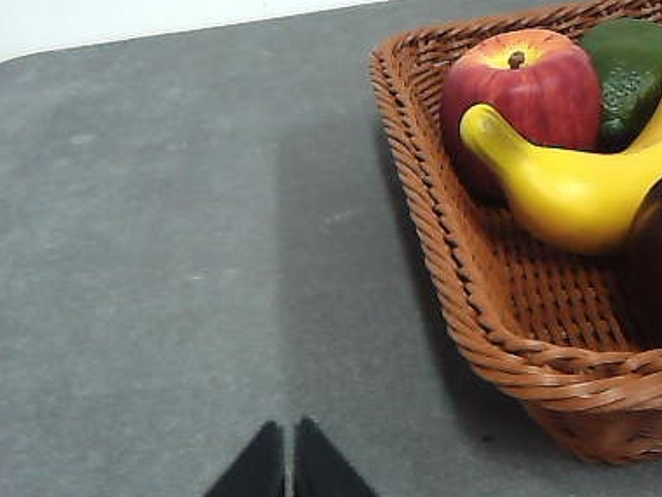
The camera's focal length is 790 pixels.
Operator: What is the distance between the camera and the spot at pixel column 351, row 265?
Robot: ~0.365 m
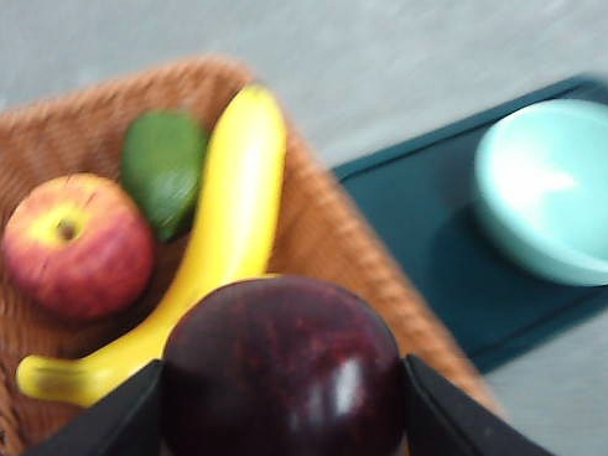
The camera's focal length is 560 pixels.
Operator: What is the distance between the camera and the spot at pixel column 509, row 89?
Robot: ~0.450 m
